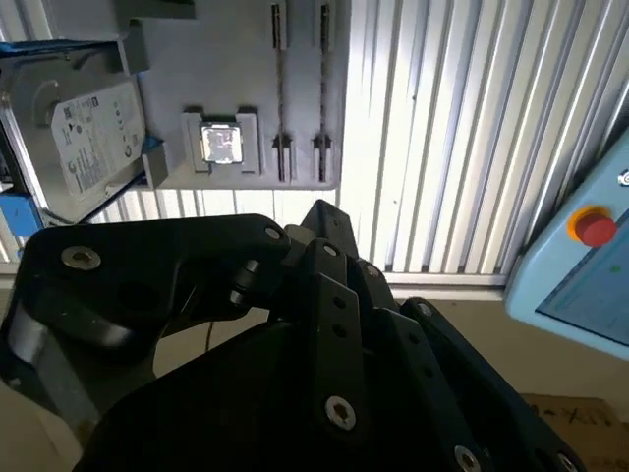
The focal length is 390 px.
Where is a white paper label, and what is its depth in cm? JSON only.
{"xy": [96, 127], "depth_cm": 26.7}
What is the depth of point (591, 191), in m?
0.34
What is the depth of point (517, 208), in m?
0.39
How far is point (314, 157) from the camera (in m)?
0.33
